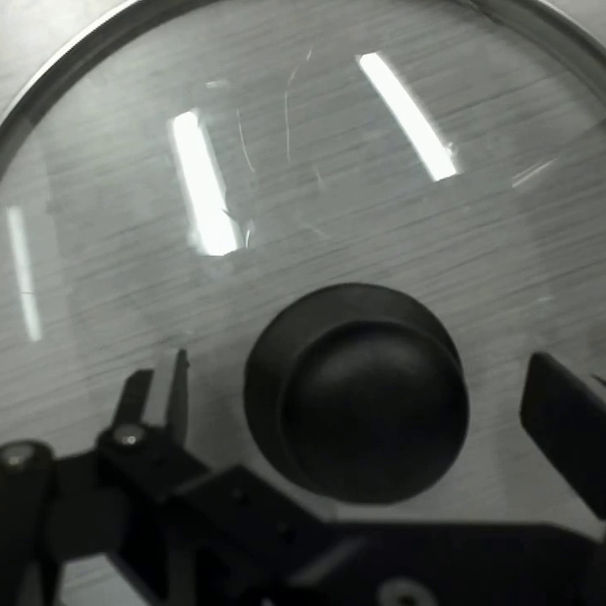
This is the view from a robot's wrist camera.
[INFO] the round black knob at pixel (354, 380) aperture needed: 0.056 m
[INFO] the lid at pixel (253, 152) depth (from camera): 0.191 m
